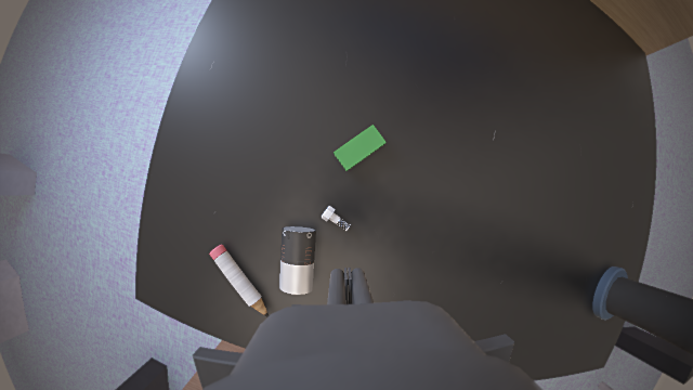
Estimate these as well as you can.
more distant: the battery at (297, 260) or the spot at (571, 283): spot at (571, 283)
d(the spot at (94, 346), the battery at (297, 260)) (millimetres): 1944
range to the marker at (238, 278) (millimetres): 255
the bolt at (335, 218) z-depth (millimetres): 262
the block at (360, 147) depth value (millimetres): 258
